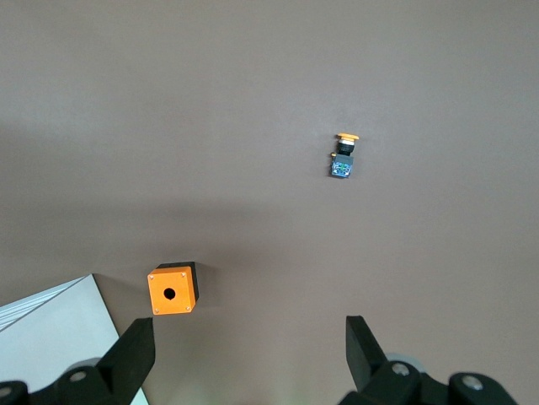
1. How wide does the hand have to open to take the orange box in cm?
9
